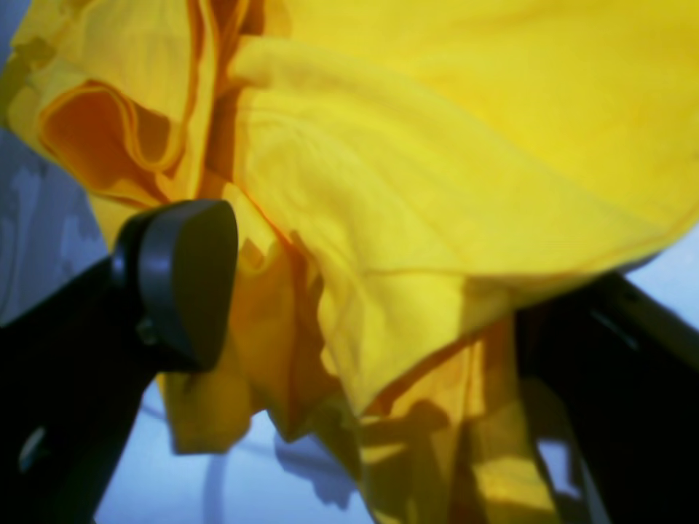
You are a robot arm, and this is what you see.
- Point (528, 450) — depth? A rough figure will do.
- 9 centimetres
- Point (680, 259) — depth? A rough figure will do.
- 8 centimetres
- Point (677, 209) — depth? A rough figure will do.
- 8 centimetres
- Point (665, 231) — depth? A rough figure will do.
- 8 centimetres
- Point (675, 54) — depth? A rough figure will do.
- 8 centimetres
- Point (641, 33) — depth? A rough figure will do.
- 8 centimetres
